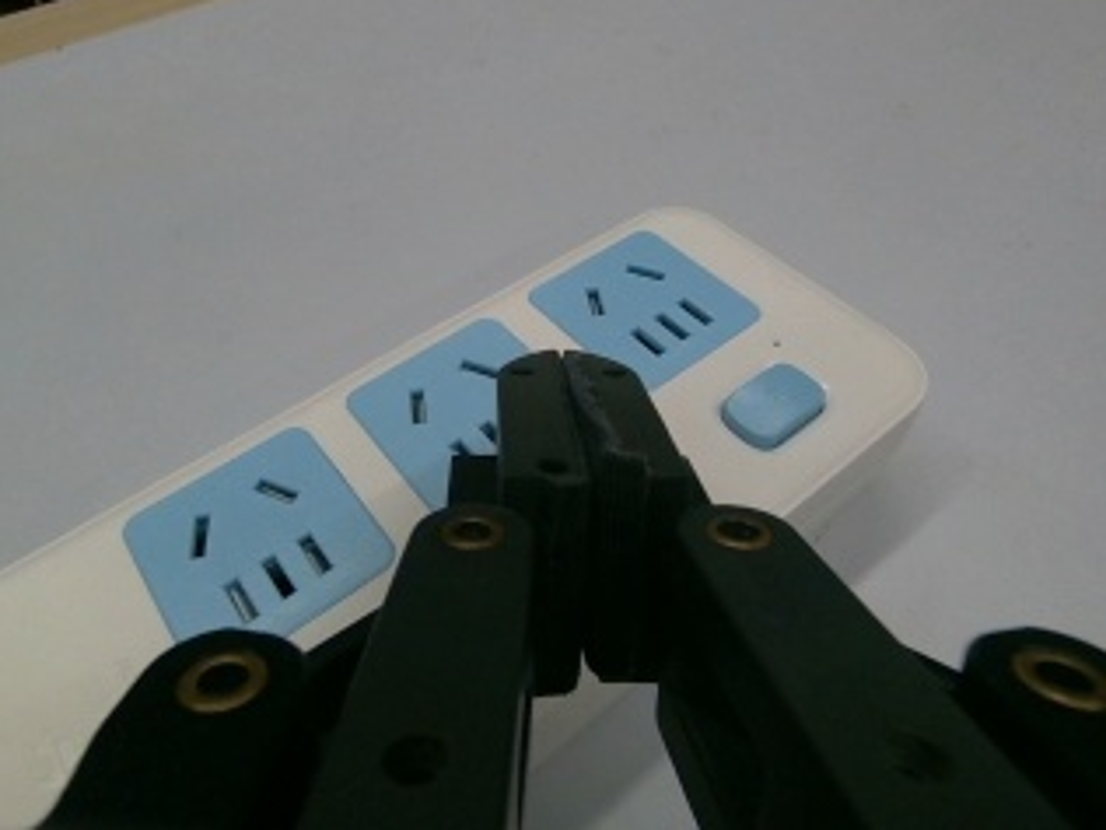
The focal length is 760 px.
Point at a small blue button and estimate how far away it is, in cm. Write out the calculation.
Pixel: (775, 404)
Edge pixels: (753, 380), (793, 433)
Size in pixels = √((793 - 753)² + (433 - 380)²) = 66 px
Real size ≈ 1.2 cm
Depth = focal length · real size / size in pixels = 760 · 1.2 / 66 = 13.8 cm
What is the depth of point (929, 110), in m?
0.238
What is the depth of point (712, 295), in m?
0.150
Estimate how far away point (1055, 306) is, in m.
0.185
